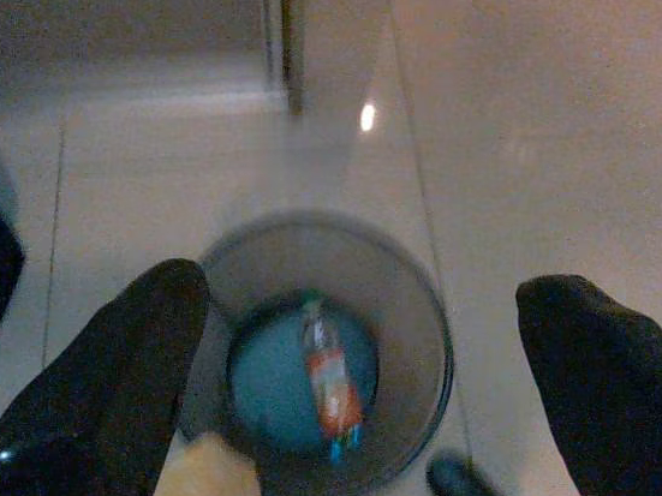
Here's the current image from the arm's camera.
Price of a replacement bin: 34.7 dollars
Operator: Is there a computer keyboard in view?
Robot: No, there is no computer keyboard in view.
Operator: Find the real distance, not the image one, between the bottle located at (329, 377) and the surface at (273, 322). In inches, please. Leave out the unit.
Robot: 4.3
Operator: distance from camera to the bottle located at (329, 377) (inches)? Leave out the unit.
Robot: 23.4
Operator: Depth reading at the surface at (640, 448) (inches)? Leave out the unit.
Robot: 2.6
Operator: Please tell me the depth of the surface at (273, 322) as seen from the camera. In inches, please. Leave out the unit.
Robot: 25.5
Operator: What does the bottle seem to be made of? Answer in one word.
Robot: Plastic
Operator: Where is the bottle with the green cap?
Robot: The bottle is inside a round bin.
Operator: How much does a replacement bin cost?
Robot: 34.7 dollars
